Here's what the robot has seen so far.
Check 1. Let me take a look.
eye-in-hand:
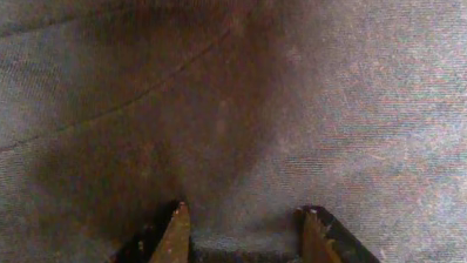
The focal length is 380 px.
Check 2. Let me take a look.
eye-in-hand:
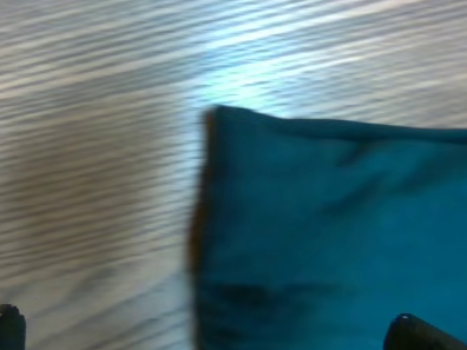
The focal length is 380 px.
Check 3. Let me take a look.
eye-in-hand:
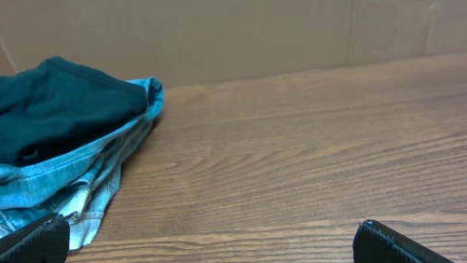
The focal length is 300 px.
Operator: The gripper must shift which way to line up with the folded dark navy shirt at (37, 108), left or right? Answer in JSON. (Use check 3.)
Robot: {"answer": "left"}
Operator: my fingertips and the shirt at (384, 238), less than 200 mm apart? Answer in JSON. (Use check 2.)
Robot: {"answer": true}
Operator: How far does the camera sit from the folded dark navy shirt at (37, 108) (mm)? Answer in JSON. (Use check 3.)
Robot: {"answer_mm": 321}
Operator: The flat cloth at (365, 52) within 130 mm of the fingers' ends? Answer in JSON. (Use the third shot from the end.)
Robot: {"answer": true}
